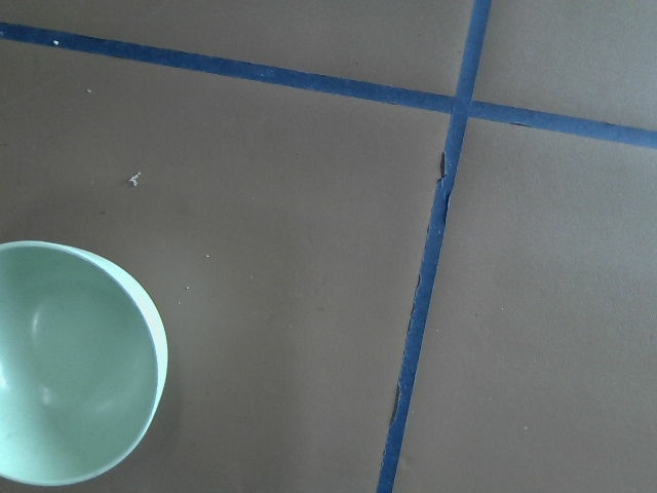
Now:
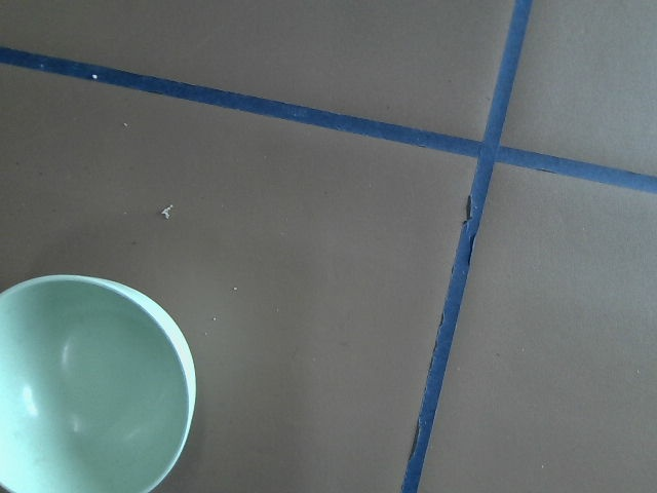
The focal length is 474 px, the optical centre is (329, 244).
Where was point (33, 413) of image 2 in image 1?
[5, 388]
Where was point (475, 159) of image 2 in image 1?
[448, 115]
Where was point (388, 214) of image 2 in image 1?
[361, 174]
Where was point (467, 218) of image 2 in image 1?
[442, 176]
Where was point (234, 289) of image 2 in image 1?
[206, 256]
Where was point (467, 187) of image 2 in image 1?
[441, 144]
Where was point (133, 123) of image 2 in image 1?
[97, 89]
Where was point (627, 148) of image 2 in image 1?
[603, 99]
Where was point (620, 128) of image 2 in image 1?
[595, 79]
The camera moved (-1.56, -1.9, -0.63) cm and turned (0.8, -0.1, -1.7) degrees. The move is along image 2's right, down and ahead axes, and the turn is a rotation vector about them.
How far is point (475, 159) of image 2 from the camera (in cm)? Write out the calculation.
Same point in image 1: (448, 115)
Lens distortion: small
Corrected for the turn = (448, 115) rotated by (-0.8, 0.1, 1.7) degrees = (452, 126)
Parallax in y = 126 - 159 = -33 px
Pixels from centre = 126 - 244 = -118 px
Depth = (focal length × move down - pixels from centre × move ahead) / parallax = (474 × (-1.9) - (-118) × (-0.63)) / (-33) = (-900.6 - 74.34) / (-33) = -974.94 / (-33) = 29.5 cm
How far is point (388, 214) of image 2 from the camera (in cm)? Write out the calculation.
Same point in image 1: (361, 174)
Lens distortion: small
Corrected for the turn = (361, 174) rotated by (-0.8, 0.1, 1.7) degrees = (364, 182)
Parallax in y = 182 - 214 = -32 px
Pixels from centre = 182 - 244 = -62 px
Depth = (focal length × move down - pixels from centre × move ahead) / parallax = (474 × (-1.9) - (-62) × (-0.63)) / (-32) = (-900.6 - 39.06) / (-32) = -939.66 / (-32) = 29.4 cm
